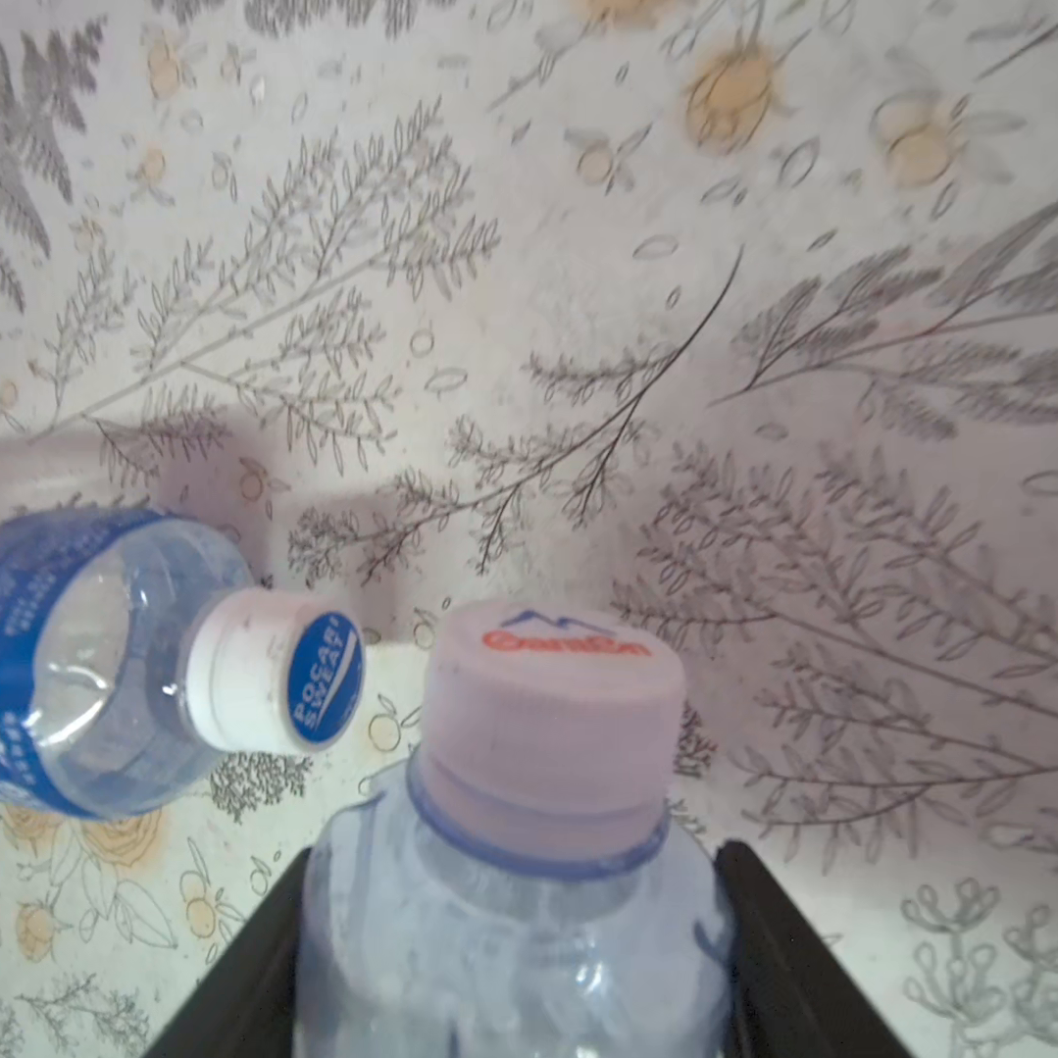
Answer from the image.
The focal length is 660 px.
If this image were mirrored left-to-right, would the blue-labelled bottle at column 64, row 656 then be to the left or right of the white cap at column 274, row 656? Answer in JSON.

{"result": "right"}

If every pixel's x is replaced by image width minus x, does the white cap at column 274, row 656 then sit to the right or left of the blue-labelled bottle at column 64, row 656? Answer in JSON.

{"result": "left"}

